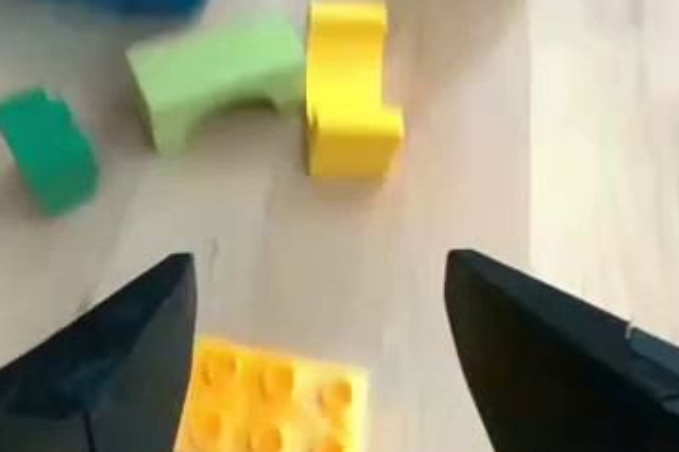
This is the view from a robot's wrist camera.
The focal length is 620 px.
Is the yellow block seen at (x=275, y=403) less than 6 in away from the gripper tips or not? (yes/no)
Yes
